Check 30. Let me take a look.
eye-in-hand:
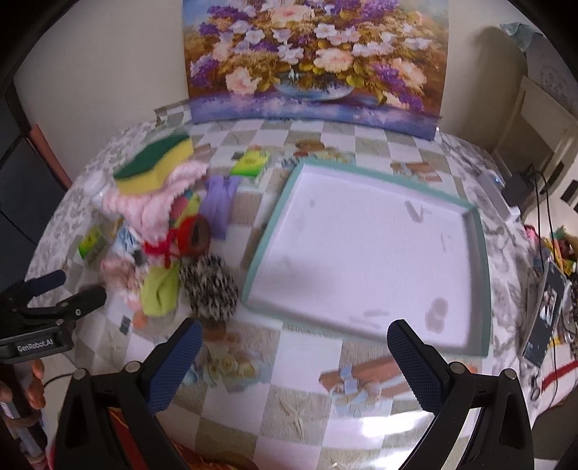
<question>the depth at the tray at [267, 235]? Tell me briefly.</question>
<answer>Approximately 25.8 centimeters.</answer>
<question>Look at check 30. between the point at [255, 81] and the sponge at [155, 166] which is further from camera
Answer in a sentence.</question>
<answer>The point at [255, 81] is the more distant one.</answer>
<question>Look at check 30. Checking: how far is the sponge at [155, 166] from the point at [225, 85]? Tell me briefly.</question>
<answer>Close to 36.1 centimeters.</answer>
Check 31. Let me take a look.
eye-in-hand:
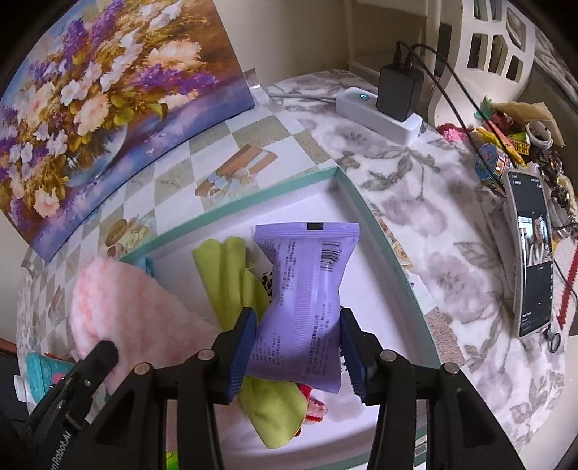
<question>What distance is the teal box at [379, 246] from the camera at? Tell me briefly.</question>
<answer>Approximately 16.8 centimeters.</answer>
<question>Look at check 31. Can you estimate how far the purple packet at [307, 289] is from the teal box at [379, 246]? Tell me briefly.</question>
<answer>Around 8.9 centimeters.</answer>
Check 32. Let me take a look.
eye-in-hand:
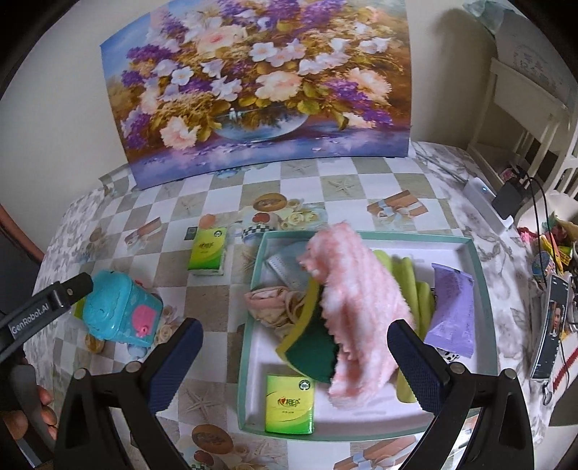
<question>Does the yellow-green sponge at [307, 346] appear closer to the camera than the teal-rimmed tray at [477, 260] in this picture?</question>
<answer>yes</answer>
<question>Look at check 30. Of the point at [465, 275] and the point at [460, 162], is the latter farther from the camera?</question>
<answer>yes</answer>
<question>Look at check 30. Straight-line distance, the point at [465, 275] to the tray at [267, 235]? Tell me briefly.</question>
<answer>About 27.2 centimeters, straight-line.</answer>
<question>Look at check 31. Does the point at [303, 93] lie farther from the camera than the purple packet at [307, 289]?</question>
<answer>yes</answer>
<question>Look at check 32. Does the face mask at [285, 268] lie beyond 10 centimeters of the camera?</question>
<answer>yes</answer>
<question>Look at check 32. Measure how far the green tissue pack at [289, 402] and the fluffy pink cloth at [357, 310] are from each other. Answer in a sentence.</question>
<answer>They're about 11.9 centimeters apart.</answer>
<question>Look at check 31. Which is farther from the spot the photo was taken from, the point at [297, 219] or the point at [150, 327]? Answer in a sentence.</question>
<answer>The point at [297, 219] is the more distant one.</answer>
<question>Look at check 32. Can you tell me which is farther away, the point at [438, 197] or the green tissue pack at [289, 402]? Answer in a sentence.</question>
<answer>My answer is the point at [438, 197].</answer>
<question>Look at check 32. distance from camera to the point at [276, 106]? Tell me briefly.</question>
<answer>About 31.9 centimeters from the camera.</answer>
